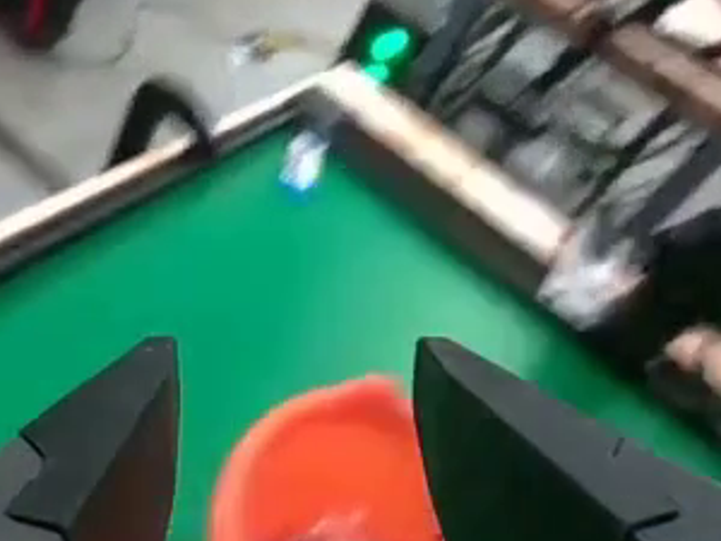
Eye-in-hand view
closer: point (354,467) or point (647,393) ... point (354,467)
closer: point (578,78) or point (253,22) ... point (253,22)
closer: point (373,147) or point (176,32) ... point (373,147)
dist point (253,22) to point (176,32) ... 40.0 cm
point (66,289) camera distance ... 49.4 cm
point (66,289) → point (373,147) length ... 38.6 cm
